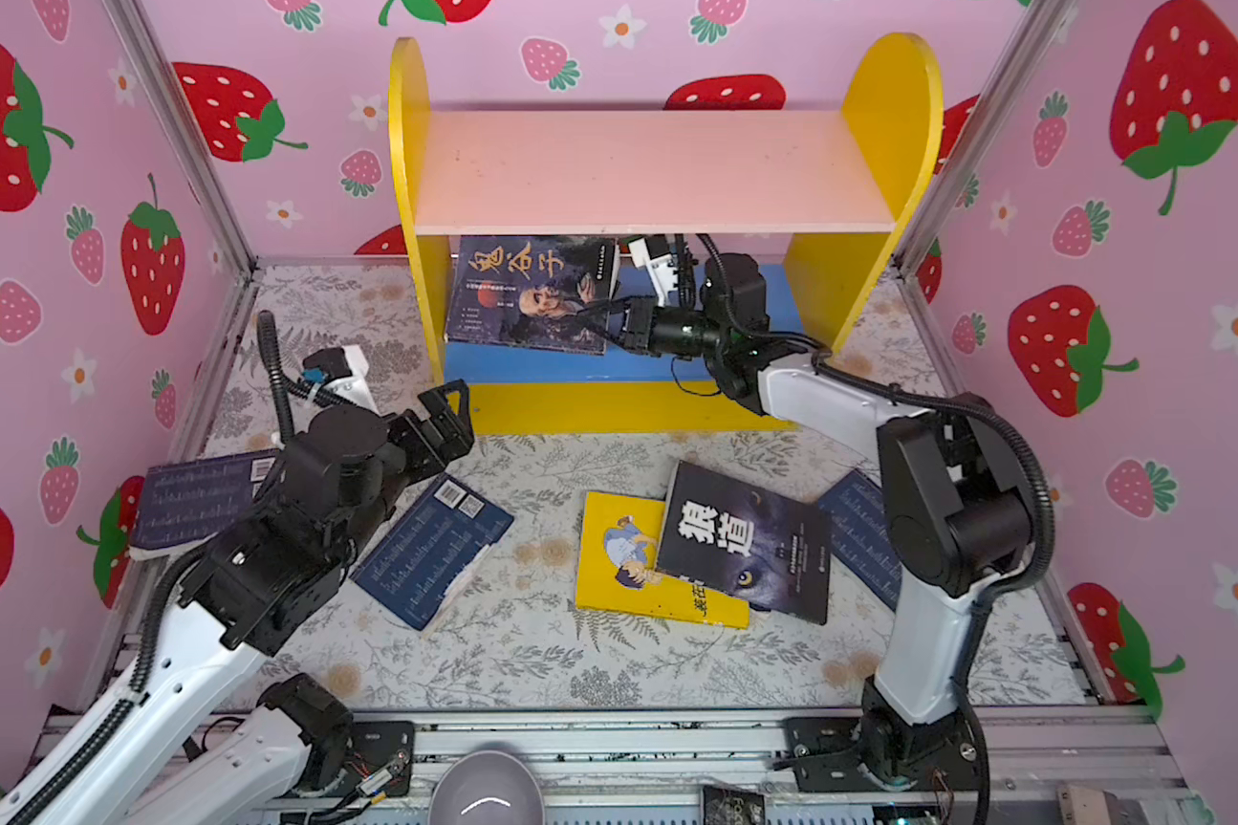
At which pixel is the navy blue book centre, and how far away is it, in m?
(449, 528), 0.919 m
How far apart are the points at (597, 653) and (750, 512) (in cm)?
26.2
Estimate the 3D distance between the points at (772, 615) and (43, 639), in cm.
83.7
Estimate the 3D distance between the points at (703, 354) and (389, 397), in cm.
49.3
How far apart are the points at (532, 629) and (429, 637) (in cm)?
12.4
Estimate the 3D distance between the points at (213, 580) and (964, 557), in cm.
53.6
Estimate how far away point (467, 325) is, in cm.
90.1
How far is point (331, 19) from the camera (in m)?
0.95
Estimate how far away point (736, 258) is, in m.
0.77
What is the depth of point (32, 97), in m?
0.77
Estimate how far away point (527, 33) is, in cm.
97.7
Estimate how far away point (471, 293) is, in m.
0.92
